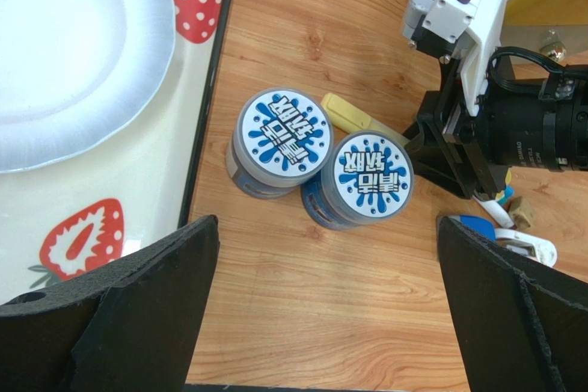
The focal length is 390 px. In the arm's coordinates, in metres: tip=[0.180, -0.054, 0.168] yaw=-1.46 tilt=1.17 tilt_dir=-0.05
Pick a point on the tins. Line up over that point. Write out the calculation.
Tins: at (371, 173)
Going straight down, the gripper lands at: (254, 255)
Error right in the image ≈ 0.065 m
Error up in the image ≈ 0.054 m
Image right, in the arm's axes = (cos(yaw), sin(yaw)) = (cos(-1.46), sin(-1.46)) = (0.111, -0.994)
Image up, in the arm's axes = (-sin(yaw), cos(yaw)) = (0.994, 0.111)
Move = error right × image right + error up × image up = 0.065 × (0.111, -0.994) + 0.054 × (0.994, 0.111) = (0.061, -0.059) m
New position = tip + move = (0.180, -0.054) + (0.061, -0.059) = (0.241, -0.113) m
Distance to move = √(0.061² + (-0.059)²) = 0.085 m
Lined up already (within 0.02 m)? 0.085 ≥ 0.02, so no
